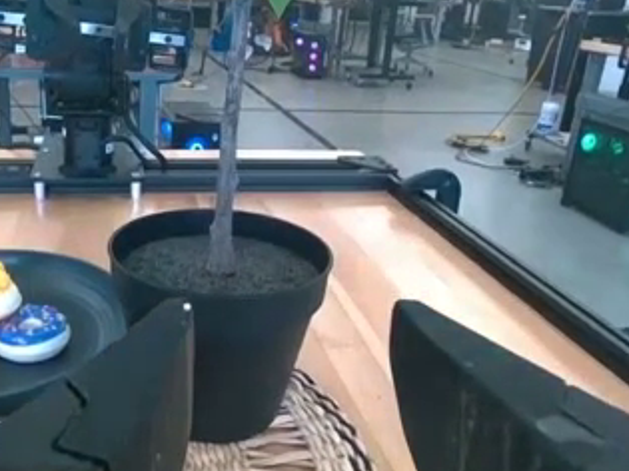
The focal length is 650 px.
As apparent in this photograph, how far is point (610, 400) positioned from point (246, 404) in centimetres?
24.8

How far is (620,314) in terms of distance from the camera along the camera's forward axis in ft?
8.198

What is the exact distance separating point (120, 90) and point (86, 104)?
0.040m

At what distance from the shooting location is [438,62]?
17.124 ft

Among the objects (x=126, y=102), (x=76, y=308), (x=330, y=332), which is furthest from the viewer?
(x=126, y=102)

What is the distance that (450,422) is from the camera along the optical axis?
87mm

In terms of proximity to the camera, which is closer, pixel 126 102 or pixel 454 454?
pixel 454 454

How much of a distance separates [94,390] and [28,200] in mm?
670

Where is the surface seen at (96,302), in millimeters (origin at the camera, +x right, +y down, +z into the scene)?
(-151, 46, 439)

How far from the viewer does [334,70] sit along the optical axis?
5.231 m

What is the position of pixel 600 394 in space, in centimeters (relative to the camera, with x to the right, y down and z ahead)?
(18.2, 10.3, 45.0)

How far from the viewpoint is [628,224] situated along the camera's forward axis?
11.173 ft

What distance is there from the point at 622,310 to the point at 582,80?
83.94 inches

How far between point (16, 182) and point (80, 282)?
0.308 meters

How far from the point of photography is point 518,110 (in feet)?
16.178

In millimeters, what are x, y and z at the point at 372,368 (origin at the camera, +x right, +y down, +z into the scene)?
(37, 89, 446)

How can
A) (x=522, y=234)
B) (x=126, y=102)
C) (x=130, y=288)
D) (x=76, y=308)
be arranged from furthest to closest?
(x=522, y=234) > (x=126, y=102) > (x=76, y=308) > (x=130, y=288)

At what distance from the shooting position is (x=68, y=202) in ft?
2.234

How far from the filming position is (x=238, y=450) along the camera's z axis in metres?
0.347

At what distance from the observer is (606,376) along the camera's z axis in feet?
1.553

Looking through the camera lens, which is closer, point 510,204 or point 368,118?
point 510,204

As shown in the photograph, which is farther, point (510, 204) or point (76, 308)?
point (510, 204)

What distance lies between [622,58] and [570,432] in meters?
3.995
